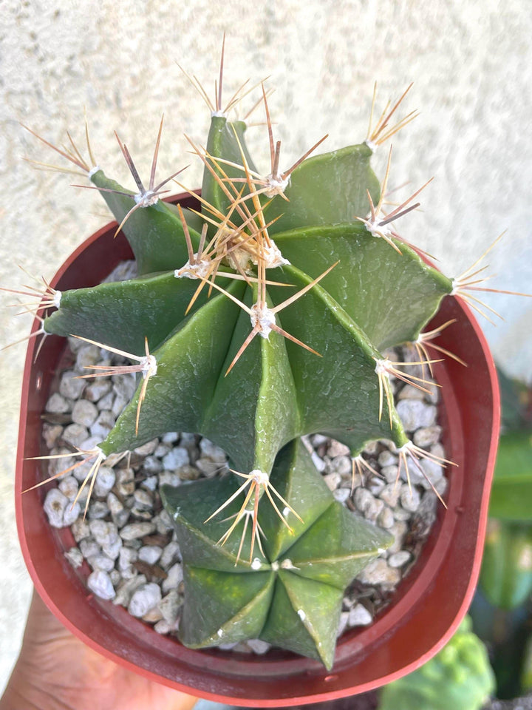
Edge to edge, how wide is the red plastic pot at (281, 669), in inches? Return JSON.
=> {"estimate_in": 5.3}
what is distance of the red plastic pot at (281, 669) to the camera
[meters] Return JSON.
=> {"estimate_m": 0.248}
